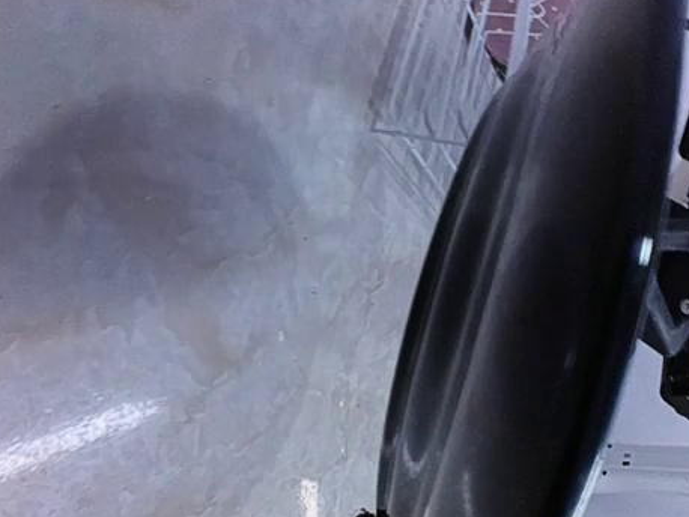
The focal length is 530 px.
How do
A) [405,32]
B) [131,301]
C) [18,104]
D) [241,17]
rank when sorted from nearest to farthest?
1. [18,104]
2. [131,301]
3. [241,17]
4. [405,32]

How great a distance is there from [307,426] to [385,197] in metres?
0.184

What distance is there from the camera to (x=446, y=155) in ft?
1.674

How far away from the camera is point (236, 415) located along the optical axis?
28.3 centimetres

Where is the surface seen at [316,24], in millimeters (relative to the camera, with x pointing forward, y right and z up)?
(315, -20, 147)

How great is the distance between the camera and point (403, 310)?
0.458 meters

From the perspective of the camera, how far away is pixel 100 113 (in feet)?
0.647

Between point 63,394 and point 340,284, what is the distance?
21.2cm

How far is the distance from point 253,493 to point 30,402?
0.528ft

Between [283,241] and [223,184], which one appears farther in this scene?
[283,241]

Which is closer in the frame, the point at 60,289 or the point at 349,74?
the point at 60,289

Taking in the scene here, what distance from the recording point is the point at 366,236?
0.392m

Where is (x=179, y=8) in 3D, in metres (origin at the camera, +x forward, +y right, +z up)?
(0.223, -0.079, 0.117)

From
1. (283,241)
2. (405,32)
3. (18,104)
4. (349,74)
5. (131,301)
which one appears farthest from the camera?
(405,32)

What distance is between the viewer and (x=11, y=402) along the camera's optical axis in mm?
170

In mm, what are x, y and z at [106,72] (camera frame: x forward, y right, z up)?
(196, -99, 76)

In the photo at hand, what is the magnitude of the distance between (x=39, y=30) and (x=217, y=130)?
106 mm

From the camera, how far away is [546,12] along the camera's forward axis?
52.1cm

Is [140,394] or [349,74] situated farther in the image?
[349,74]

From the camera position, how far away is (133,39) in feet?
0.673

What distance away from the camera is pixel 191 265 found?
0.249m

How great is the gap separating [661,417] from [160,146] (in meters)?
0.784

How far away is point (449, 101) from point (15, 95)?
1.387 feet
